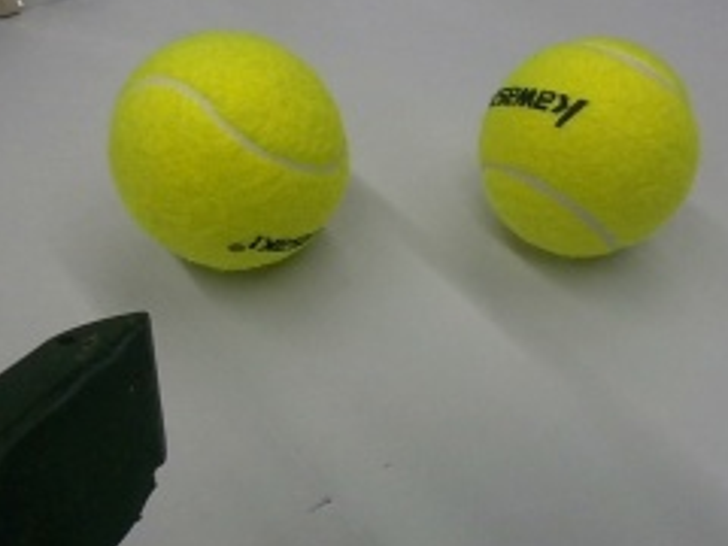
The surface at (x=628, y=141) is 5.5 cm above the table.
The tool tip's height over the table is 7.1 cm.
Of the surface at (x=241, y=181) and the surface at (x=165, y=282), the surface at (x=165, y=282) is lower.
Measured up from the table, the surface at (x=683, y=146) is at 5.1 cm.
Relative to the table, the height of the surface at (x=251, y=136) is 5.5 cm.
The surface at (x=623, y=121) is 5.8 cm above the table.
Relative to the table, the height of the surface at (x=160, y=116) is 5.8 cm.
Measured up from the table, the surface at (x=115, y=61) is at 0.0 cm.
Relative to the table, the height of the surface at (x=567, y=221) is 3.1 cm.
